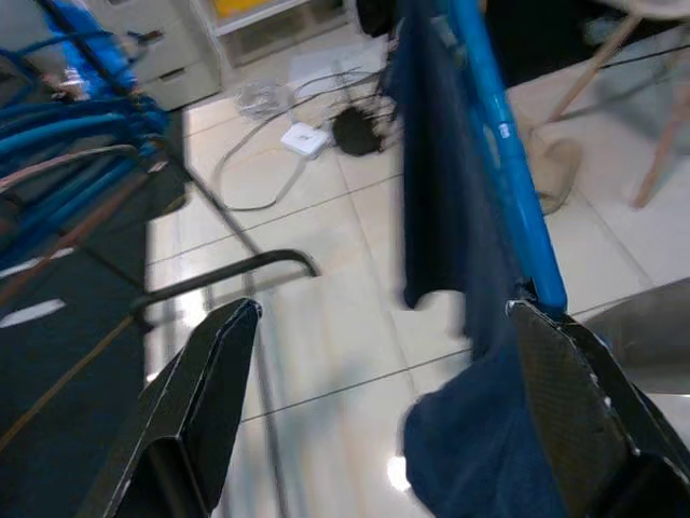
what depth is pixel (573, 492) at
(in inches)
3.1
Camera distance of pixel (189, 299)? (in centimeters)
117.0
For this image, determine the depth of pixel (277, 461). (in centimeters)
93.0
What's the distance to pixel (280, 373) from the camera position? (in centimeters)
102.5
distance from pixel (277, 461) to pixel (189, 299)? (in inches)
19.2
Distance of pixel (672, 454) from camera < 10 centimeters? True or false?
true
